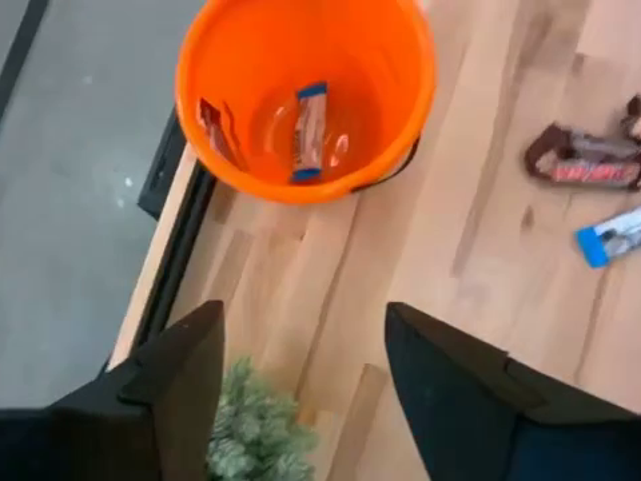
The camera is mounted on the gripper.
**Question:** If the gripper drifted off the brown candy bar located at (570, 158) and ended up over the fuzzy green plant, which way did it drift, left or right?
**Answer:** left

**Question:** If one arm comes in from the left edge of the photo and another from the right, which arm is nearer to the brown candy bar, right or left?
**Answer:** right

